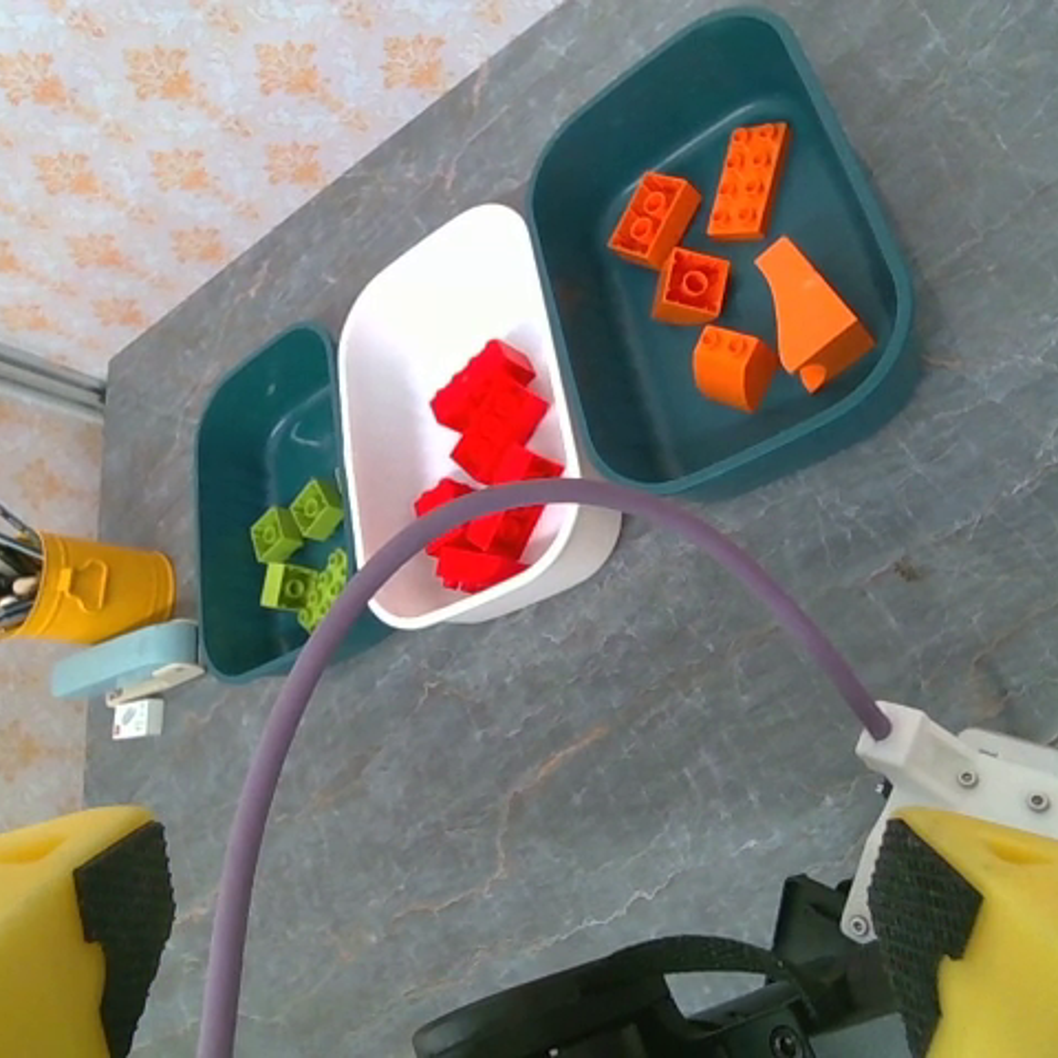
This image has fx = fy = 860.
<question>Could you say which is larger in real life, the dark teal plastic tray located at (735, 71) or the orange plastic brick located at (662, 208)?
[A] the orange plastic brick
[B] the dark teal plastic tray</question>
<answer>[B] the dark teal plastic tray</answer>
<question>which way would the orange lego located at (823, 340) have to go, left or right, to be in the middle of the frame horizontally?
[A] right
[B] left</question>
<answer>[B] left</answer>
<question>Is the orange lego located at (823, 340) wider than 7 centimetres across?
[A] Yes
[B] No</question>
<answer>[B] No</answer>
